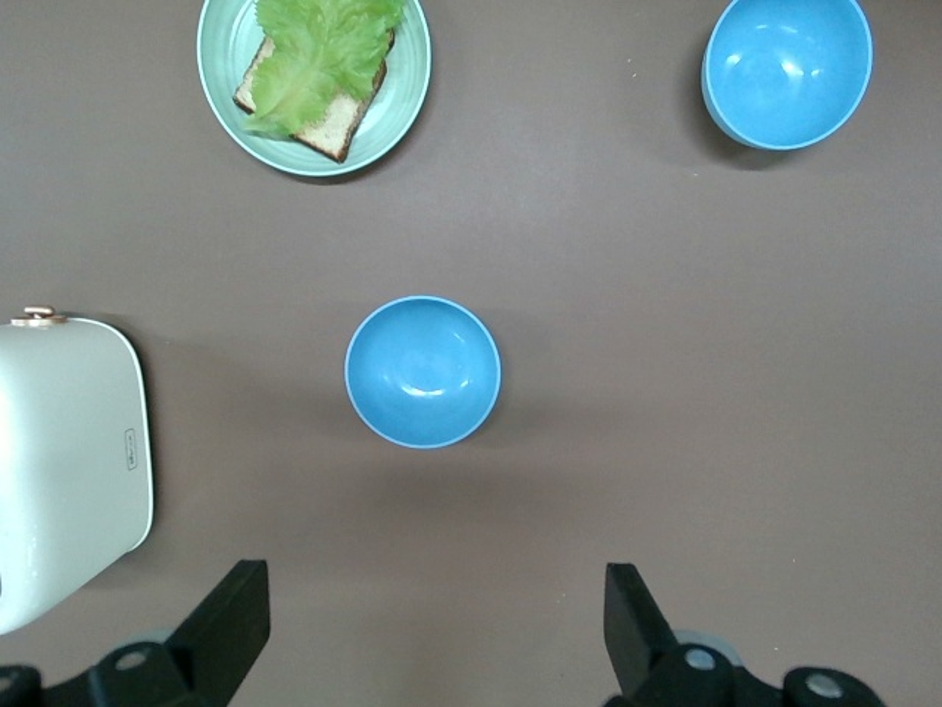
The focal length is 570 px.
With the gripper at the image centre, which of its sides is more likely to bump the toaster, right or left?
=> Left.
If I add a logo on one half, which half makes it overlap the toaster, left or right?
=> Left.
